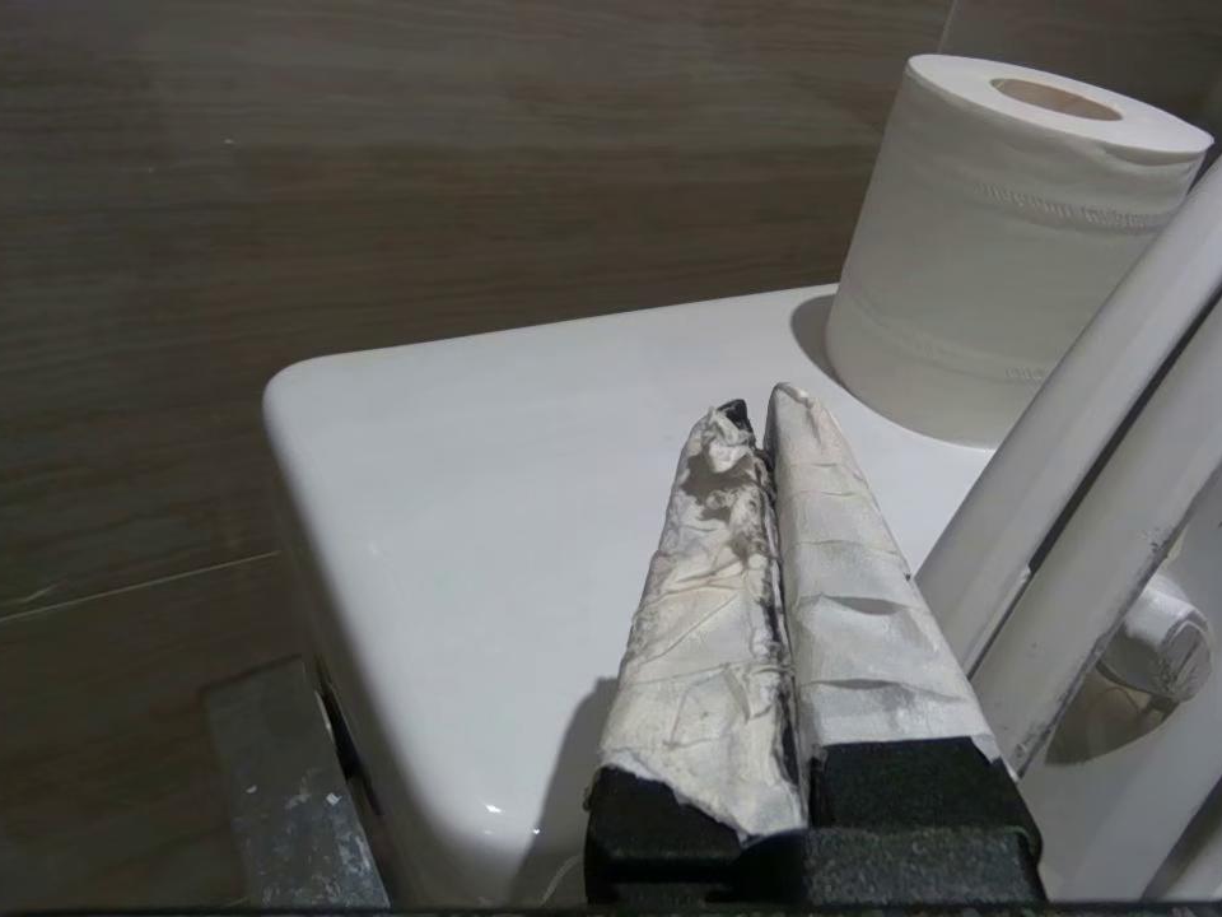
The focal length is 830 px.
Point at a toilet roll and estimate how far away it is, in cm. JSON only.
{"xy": [1031, 176], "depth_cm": 24.0}
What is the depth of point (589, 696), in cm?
17.5
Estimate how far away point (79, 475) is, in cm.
33.1
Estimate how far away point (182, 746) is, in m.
0.440
